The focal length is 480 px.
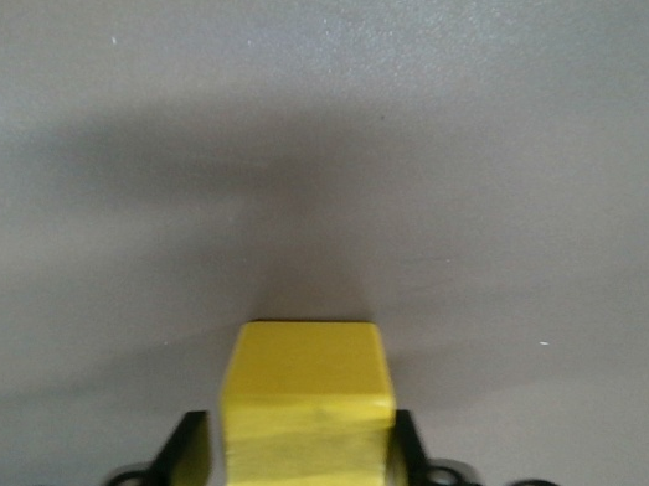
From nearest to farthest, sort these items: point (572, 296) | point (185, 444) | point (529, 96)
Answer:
point (185, 444), point (529, 96), point (572, 296)

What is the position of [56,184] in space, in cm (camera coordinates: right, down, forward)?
(-9.1, -2.0, 16.3)

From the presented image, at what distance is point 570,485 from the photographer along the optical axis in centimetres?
20.5

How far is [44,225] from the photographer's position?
0.168m

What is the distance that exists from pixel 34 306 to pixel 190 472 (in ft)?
0.296

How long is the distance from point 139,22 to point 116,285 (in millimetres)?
89

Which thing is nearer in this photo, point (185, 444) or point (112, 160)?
point (185, 444)

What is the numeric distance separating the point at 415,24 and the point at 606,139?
75mm

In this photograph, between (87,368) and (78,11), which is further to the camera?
(87,368)

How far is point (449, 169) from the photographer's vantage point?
162 millimetres

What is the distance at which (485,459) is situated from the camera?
20.0 centimetres

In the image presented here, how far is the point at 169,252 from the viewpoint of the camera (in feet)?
0.561

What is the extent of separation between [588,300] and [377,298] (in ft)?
0.261

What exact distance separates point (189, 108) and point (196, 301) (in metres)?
0.068

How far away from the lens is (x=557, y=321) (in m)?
0.180

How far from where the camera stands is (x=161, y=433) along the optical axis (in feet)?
0.638

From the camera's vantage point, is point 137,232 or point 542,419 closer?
point 137,232

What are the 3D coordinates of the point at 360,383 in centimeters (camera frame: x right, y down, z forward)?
(1.1, 4.3, 14.6)

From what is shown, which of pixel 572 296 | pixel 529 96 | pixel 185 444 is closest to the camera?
pixel 185 444

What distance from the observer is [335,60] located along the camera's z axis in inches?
5.98

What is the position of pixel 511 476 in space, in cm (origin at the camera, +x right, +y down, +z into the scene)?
(8.1, 10.2, 20.3)

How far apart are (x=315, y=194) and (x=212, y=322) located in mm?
62

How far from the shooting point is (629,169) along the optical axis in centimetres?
16.3
